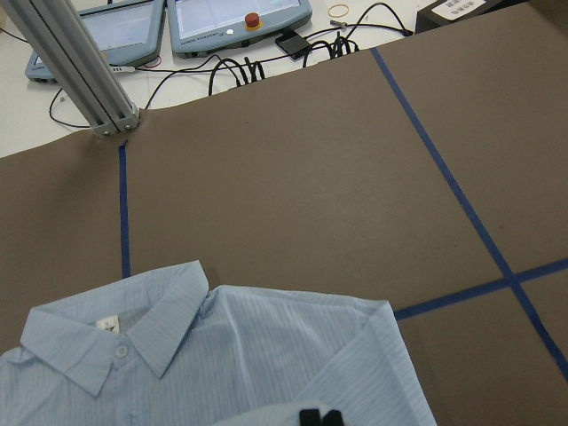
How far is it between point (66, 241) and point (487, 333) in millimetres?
491

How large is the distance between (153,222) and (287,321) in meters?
0.218

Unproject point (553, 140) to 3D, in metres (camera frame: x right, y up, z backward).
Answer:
(0.321, 0.085, -0.490)

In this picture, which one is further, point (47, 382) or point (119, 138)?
point (119, 138)

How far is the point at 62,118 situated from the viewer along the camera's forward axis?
2.699 feet

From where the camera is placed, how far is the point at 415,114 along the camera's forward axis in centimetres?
54.5

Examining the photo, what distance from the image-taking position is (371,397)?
36.9 centimetres

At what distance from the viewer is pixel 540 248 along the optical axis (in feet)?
1.381

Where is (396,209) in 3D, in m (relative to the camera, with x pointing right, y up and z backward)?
(0.128, 0.002, -0.471)

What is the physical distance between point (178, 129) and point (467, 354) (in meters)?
0.464

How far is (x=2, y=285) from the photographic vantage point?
19.54 inches

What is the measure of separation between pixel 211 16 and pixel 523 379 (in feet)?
2.787

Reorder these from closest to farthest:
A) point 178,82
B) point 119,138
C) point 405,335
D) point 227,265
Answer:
1. point 405,335
2. point 227,265
3. point 119,138
4. point 178,82

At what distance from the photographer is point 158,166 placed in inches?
22.21

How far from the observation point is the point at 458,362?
14.75 inches

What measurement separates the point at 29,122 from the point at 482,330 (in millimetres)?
883

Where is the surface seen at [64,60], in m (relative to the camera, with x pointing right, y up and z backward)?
(-0.270, 0.185, -0.501)

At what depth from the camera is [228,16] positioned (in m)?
0.867

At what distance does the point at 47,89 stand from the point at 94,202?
19.52 inches

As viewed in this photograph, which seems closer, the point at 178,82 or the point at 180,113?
the point at 180,113

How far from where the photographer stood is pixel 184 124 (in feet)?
1.972

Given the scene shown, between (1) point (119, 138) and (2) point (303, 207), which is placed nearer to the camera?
(2) point (303, 207)

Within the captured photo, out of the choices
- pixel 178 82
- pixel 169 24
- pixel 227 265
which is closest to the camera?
pixel 227 265
